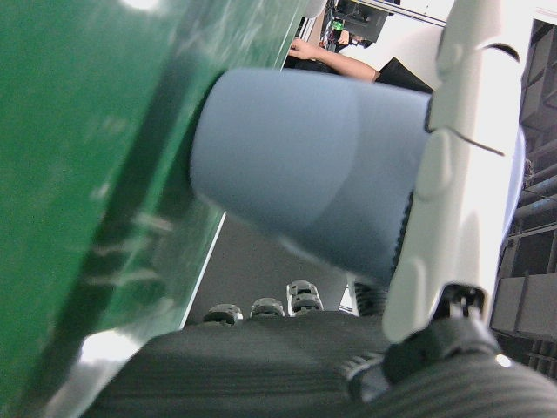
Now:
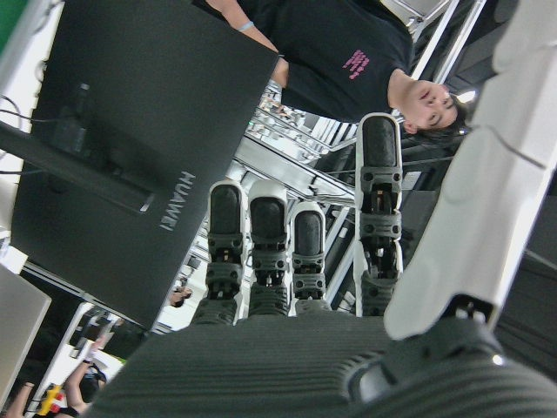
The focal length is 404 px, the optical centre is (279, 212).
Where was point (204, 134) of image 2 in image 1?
hidden
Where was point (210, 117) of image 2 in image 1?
hidden
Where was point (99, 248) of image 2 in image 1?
out of view
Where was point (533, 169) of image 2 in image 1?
moved
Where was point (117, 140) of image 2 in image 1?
hidden
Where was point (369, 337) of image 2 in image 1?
on the gripper
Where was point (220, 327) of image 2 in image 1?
on the gripper
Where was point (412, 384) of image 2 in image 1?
on the gripper
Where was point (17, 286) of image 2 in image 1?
out of view
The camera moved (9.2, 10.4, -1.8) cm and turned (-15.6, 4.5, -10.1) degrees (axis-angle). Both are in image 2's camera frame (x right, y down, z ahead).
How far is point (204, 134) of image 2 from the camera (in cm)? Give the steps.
Same point in image 1: hidden, so can't triangulate
Depth by eye ≈ 58.6 cm
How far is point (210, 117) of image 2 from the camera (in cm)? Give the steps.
Same point in image 1: hidden, so can't triangulate
Depth by eye ≈ 57.9 cm
